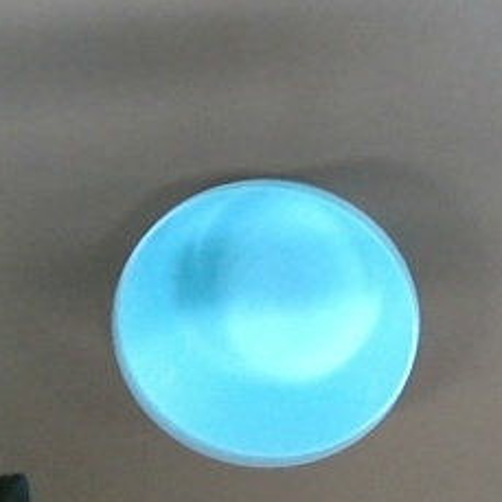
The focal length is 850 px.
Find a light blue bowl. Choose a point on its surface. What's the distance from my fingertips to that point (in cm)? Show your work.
Where the fingertips would meet: at (282, 487), depth ≈ 16.4 cm
Light blue bowl: at (268, 316), depth ≈ 37.4 cm
Forward = object depth - fingertip depth = 37.4 - 16.4 = 21.0 cm
Right of the fingertips ≈ -2.0 cm
Down from the fingertips ≈ 0.1 cm
Distance = √(forward² + right² + down²) = √(21.0² + (-2.0)² + 0.1²) = 21.1 cm
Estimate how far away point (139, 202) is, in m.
0.365
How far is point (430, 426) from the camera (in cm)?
39.0
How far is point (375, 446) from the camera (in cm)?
39.4
